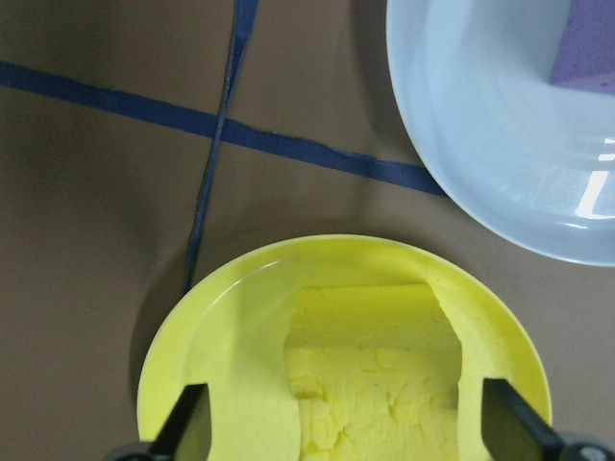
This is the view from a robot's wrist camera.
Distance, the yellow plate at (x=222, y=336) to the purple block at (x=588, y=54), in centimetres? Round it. About 19 cm
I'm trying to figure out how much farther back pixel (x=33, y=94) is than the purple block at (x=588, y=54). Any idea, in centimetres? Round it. About 4 cm
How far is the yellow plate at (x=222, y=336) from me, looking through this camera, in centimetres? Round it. About 21 cm
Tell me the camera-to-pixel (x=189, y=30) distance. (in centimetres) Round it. About 19 cm
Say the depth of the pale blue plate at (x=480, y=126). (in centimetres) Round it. About 19 cm
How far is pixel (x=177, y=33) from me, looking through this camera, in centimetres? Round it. About 19 cm
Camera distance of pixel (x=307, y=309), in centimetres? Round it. About 19 cm
